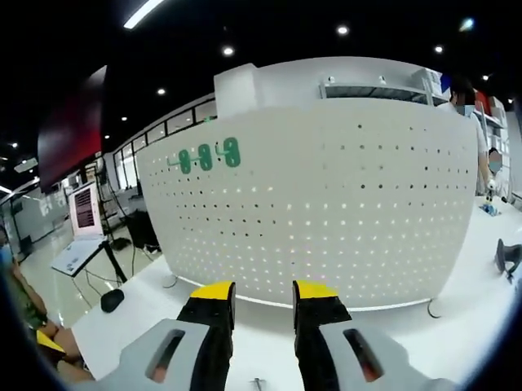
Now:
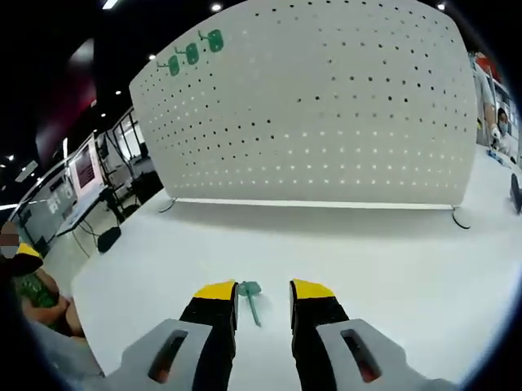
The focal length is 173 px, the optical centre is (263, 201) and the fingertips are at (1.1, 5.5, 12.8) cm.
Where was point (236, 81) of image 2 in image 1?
[247, 195]
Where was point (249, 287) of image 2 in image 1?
[258, 379]
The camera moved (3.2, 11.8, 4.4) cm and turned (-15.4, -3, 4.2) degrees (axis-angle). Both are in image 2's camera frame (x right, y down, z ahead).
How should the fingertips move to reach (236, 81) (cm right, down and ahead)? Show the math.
Same point in image 1: (247, 195)
Lens distortion: too large to triangulate
Depth ~ 21.1 cm
Right of the camera ~ -4.0 cm
Down from the camera ~ -18.2 cm
Offset = (right, down, depth) - fingertips = (-4.0, -18.2, 21.1) - (1.1, 5.5, 12.8) = (-5.1, -23.7, 8.3) cm
Between the fingers? no
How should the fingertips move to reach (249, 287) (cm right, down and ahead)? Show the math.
Same point in image 1: (258, 379)
Lens distortion: too large to triangulate
Depth ~ 15.5 cm
Right of the camera ~ -1.4 cm
Down from the camera ~ 8.4 cm
Offset = (right, down, depth) - fingertips = (-1.4, 8.4, 15.5) - (1.1, 5.5, 12.8) = (-2.5, 2.9, 2.7) cm
Between the fingers? no
